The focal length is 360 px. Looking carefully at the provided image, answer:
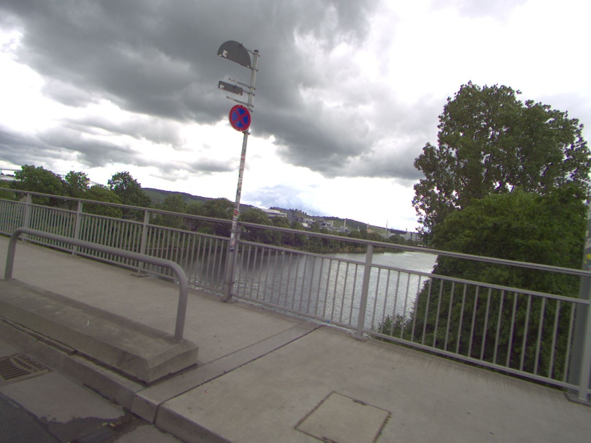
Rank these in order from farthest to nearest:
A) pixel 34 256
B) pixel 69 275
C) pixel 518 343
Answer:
pixel 518 343 > pixel 34 256 > pixel 69 275

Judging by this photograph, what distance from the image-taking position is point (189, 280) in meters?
6.51

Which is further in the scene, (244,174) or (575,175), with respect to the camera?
(575,175)

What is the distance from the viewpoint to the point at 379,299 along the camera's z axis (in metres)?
4.96

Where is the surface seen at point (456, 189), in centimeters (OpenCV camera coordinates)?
(1484, -284, 3462)

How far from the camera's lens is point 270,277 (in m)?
5.83

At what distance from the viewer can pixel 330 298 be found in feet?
17.3

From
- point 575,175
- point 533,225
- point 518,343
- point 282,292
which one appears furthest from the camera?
point 575,175

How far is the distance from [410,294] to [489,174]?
38.3m

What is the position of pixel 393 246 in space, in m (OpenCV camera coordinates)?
(1.29, 0.31, 4.88)

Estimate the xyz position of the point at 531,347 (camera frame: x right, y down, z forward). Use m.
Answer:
(7.94, 4.10, 12.64)

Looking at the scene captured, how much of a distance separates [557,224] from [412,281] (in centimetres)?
976

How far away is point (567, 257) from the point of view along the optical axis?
10.9m

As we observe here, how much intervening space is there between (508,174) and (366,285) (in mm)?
39072

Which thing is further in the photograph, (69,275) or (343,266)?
(69,275)

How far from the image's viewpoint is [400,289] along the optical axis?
4.81 metres

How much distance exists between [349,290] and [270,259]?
53.3 inches

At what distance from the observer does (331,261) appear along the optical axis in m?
5.25

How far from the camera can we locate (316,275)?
5.39 m

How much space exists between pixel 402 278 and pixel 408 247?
15.8 inches

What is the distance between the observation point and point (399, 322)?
34.2 metres

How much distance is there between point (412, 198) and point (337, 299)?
37044 mm

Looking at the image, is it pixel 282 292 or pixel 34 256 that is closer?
pixel 282 292
